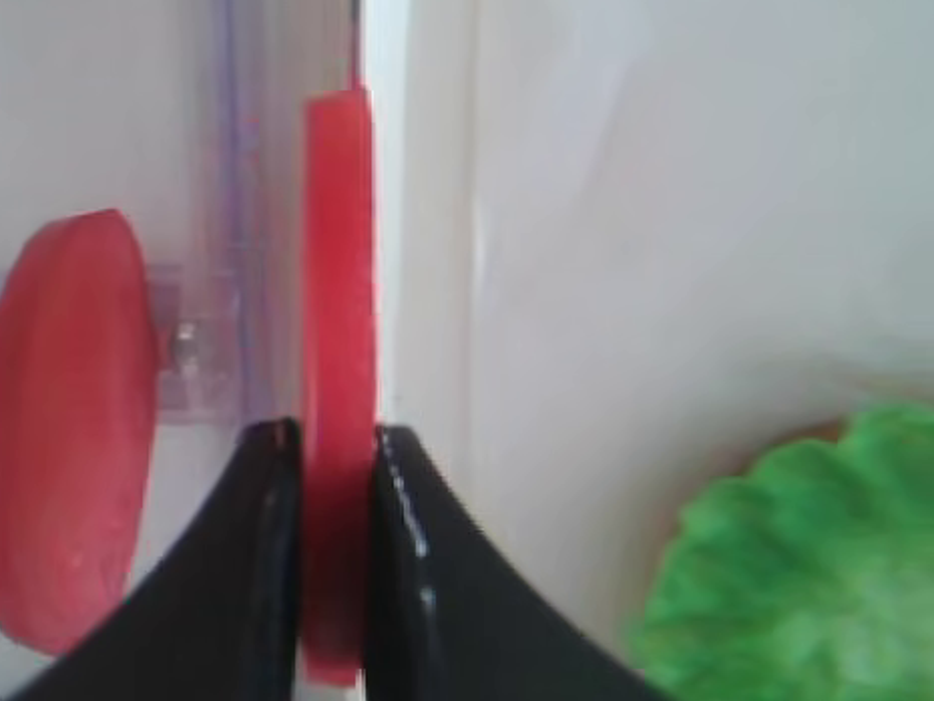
| the red tomato slice located at (338, 123) camera range (cm) | 10.1 |
| the red tomato slice located at (338, 123) actual length (cm) | 6.0 |
